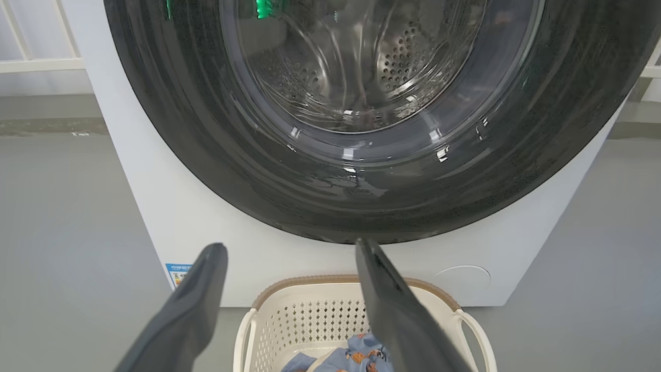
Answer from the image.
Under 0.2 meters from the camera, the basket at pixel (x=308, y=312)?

No.

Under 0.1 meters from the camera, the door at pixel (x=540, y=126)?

No.

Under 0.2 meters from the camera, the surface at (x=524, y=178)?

No.

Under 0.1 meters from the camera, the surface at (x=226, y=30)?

No.

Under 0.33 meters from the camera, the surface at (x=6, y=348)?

No.

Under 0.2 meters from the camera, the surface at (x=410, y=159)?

No.

